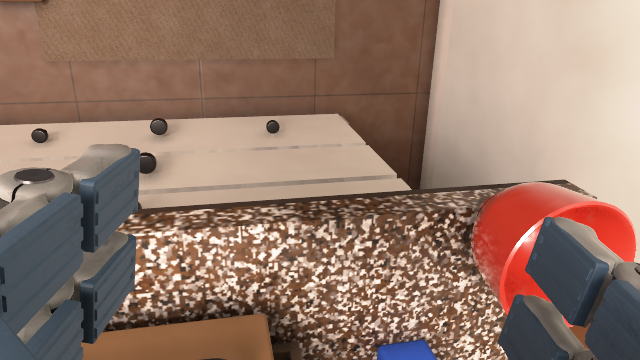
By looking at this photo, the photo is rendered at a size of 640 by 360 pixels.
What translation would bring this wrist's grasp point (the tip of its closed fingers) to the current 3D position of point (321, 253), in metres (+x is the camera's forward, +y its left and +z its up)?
(0.249, 0.003, -0.039)

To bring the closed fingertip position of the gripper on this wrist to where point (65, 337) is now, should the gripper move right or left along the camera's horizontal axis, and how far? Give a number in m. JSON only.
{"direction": "left", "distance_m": 0.061}

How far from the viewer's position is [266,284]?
39.6cm

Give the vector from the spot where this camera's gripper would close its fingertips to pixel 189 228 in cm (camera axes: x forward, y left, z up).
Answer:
(21.8, 10.5, -1.5)

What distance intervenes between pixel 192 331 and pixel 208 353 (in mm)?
28

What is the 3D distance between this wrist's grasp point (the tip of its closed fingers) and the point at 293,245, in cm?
24.4

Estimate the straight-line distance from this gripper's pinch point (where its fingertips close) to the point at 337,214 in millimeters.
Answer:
246

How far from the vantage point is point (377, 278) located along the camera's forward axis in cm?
41.8

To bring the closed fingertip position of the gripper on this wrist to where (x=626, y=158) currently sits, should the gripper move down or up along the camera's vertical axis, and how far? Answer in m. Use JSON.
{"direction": "up", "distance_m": 0.055}

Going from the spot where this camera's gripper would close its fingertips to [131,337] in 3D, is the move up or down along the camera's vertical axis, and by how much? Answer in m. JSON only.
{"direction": "down", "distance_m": 0.093}

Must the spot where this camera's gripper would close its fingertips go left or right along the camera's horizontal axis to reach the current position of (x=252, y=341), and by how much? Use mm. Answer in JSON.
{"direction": "left", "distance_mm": 53}

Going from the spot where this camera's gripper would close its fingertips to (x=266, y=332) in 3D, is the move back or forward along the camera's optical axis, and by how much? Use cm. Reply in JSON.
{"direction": "forward", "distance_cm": 20.6}

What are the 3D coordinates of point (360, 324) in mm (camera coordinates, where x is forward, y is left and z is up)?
(434, -37, -133)

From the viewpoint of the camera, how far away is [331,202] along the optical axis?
415 mm

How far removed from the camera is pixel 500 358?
0.490m

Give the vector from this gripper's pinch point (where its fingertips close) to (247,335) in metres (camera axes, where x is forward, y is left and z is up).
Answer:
(0.202, 0.058, -0.093)

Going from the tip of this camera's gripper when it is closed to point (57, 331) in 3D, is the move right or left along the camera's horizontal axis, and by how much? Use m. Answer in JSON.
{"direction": "left", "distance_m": 0.062}

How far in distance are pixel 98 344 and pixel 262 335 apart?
0.382 feet

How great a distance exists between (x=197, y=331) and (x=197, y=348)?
0.018m

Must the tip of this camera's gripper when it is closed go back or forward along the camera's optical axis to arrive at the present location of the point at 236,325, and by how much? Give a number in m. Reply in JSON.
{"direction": "forward", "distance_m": 0.212}
